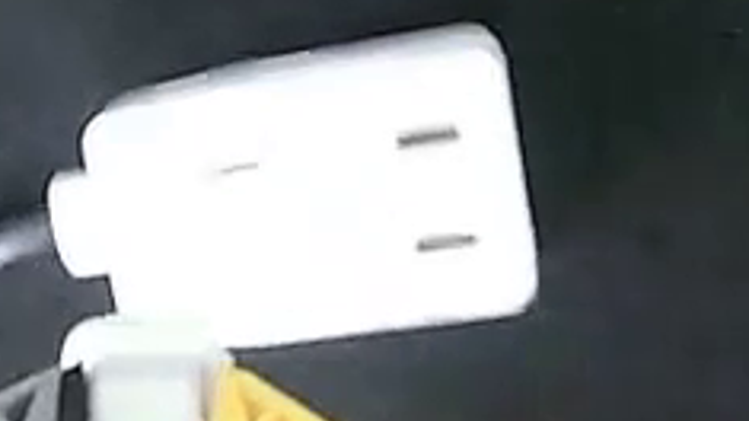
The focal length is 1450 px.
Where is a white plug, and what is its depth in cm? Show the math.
Position in the image: (323, 192)
Edge pixels: (57, 238), (520, 164)
Span in pixels = sqrt((520 - 57)**2 + (238 - 164)**2) = 469 px
Actual span ~ 5.6 cm
Depth = focal length * actual span / span in pixels = 1450 * 5.6 / 469 = 17.3 cm
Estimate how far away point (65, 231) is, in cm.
17.9
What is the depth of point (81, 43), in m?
0.18
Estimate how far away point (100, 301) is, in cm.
19.2
